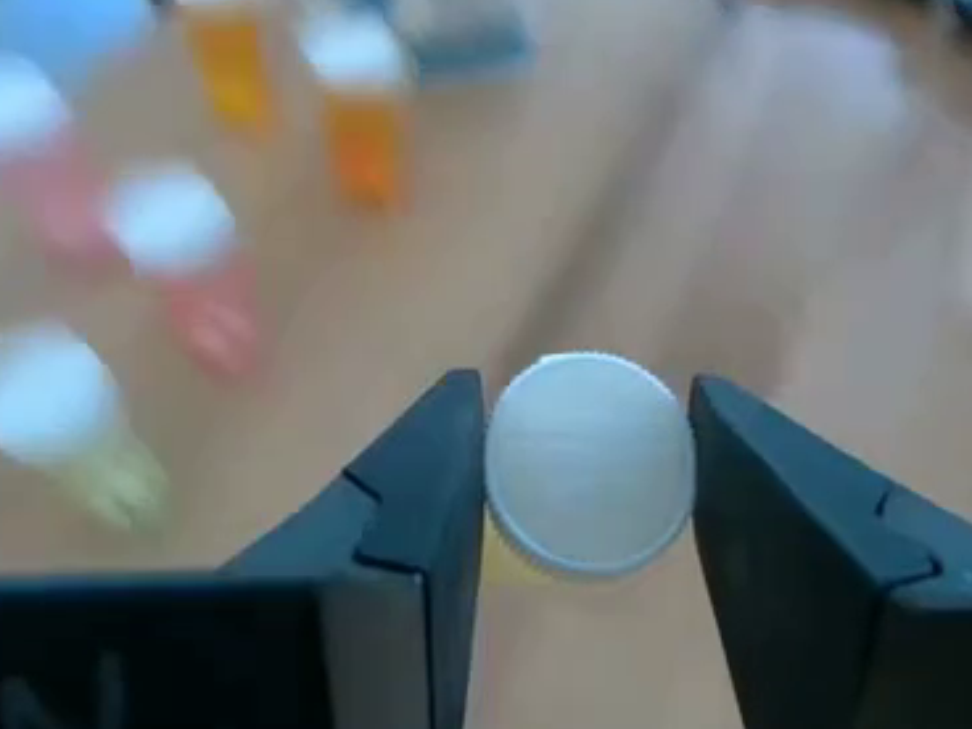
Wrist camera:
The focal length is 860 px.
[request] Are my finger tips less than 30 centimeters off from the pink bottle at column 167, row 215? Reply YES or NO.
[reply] YES.
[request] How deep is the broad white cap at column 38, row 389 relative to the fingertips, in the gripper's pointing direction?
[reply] Around 6.4 centimeters forward.
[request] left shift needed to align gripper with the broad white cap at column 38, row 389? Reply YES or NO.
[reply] YES.
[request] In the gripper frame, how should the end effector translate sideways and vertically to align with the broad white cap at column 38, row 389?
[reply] You'd move 11.2 centimeters left and 2.9 centimeters down.
